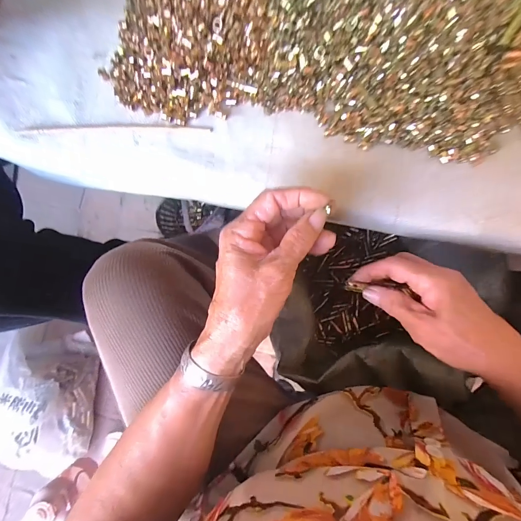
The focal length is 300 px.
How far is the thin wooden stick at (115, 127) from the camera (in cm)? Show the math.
Edges: (16, 131), (213, 127)
Physical size ≈ 21.6 cm
Size in the image = √((213 − 16)² + (131 − 127)²) = 197 px
Depth = focal length × physical size ÷ size in the image = 300 × 21.6 ÷ 197 = 32.9 cm
